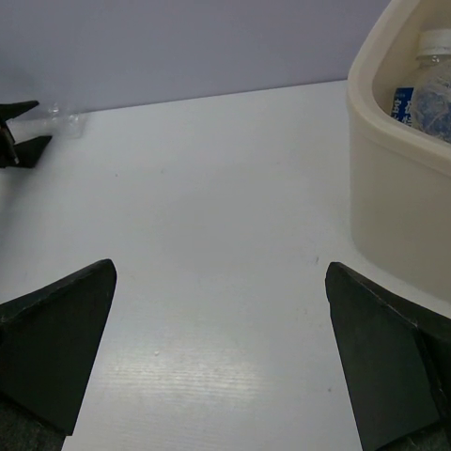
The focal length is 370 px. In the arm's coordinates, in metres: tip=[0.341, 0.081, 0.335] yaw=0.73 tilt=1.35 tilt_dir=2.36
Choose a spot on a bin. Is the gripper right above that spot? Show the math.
Bin: at (412, 208)
Spot straight below the gripper: (298, 362)
Gap right in the picture ~ 0.111 m
Gap up in the picture ~ 0.086 m
Picture right, in the arm's axes = (cos(yaw), sin(yaw)) = (cos(0.73), sin(0.73)) = (0.745, 0.667)
Picture up, in the arm's axes = (-sin(yaw), cos(yaw)) = (-0.667, 0.745)
Move = gap right * picture right + gap up * picture up = 0.111 * (0.745, 0.667) + 0.086 * (-0.667, 0.745) = (0.025, 0.138) m
New position = tip + move = (0.341, 0.081) + (0.025, 0.138) = (0.366, 0.219) m
Length of the move = sqrt(0.025**2 + 0.138**2) = 0.140 m
Lined up (within 0.02 m)? 0.140 >= 0.02, so no
